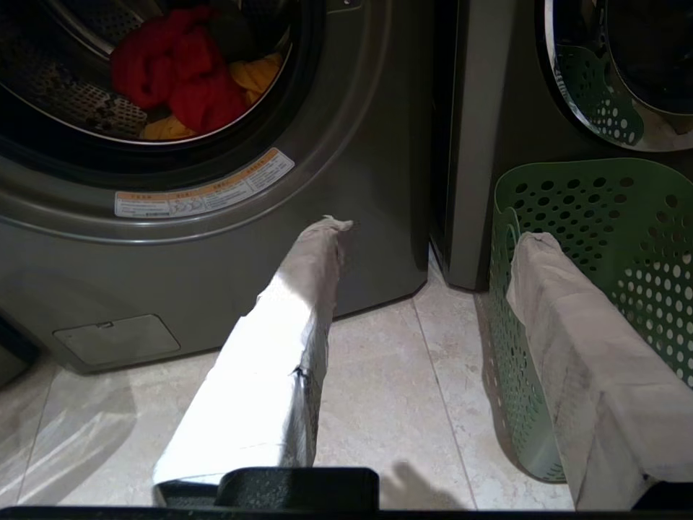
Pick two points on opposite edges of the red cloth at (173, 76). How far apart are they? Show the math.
Real size ~ 14.9 cm
Opposite edges: (125, 95), (222, 59)
Size in the image = sqrt((222 - 125)**2 + (95 - 59)**2) = 103 px
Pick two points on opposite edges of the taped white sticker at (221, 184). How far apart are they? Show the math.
Real size ~ 23.6 cm
Opposite edges: (116, 215), (294, 164)
Size in the image = sqrt((294 - 116)**2 + (215 - 164)**2) = 185 px
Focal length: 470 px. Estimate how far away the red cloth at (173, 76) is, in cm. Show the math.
Distance = focal length * real size / size in the image = 470 * 14.9 / 103 = 68.0 cm
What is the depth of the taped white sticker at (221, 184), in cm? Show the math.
Distance = focal length * real size / size in the image = 470 * 23.6 / 185 = 60.0 cm
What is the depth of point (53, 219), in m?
0.572
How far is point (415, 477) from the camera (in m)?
0.688
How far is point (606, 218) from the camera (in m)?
0.731
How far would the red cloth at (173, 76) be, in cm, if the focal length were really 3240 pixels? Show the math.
Distance = focal length * real size / size in the image = 3240 * 14.9 / 103 = 468.7 cm
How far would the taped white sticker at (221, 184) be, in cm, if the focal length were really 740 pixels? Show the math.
Distance = focal length * real size / size in the image = 740 * 23.6 / 185 = 94.4 cm
